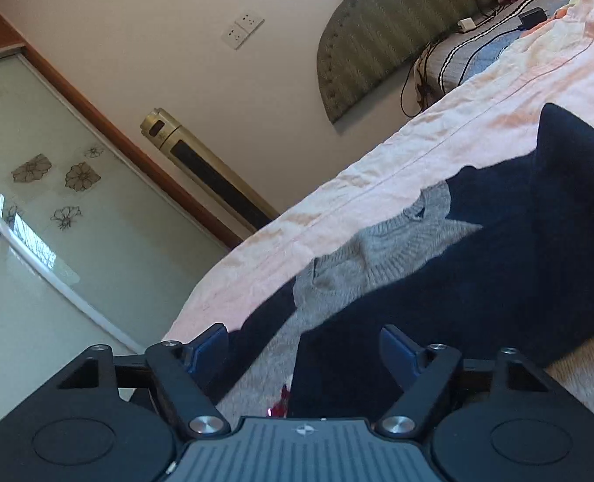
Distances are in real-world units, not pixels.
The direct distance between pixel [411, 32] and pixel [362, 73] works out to 24.7 cm.
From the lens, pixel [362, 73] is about 104.3 cm away.
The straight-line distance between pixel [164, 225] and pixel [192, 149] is 39.0 cm.
